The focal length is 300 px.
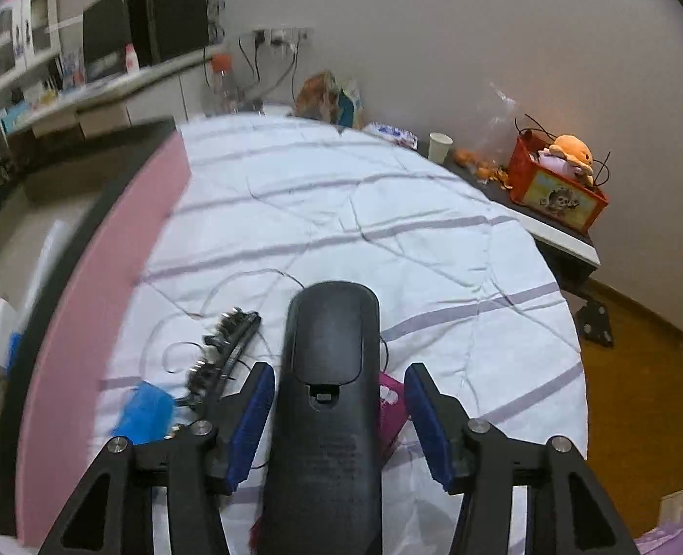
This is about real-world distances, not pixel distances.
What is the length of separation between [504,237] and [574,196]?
0.809 m

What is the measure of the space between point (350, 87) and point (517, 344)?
97.1 cm

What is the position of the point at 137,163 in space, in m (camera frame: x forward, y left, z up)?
(0.147, 0.128, 0.075)

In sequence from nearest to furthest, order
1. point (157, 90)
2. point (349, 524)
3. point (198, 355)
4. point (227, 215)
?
point (349, 524) < point (198, 355) < point (227, 215) < point (157, 90)

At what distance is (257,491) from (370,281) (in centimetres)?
11.7

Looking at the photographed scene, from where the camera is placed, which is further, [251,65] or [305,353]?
[251,65]

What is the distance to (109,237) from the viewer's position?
0.126m

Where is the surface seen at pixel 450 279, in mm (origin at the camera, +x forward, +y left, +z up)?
(166, -63, -1)

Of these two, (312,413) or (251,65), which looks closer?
(312,413)

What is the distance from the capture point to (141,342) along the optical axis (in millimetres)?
129

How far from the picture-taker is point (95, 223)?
114mm

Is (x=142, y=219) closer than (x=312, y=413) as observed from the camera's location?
No

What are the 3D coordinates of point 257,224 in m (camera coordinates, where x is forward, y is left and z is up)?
(0.186, 0.054, 0.035)

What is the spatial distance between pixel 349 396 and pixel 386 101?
1045mm

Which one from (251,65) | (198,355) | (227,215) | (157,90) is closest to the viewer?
(198,355)

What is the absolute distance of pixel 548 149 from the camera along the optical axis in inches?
28.24

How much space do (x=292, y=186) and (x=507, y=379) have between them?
0.190 m

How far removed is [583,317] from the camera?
101.0 cm

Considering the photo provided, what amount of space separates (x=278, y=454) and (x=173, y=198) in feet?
0.646

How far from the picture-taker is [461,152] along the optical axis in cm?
88.9

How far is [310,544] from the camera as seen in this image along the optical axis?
59mm

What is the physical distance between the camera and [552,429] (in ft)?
0.362

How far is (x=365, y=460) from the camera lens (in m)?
0.083
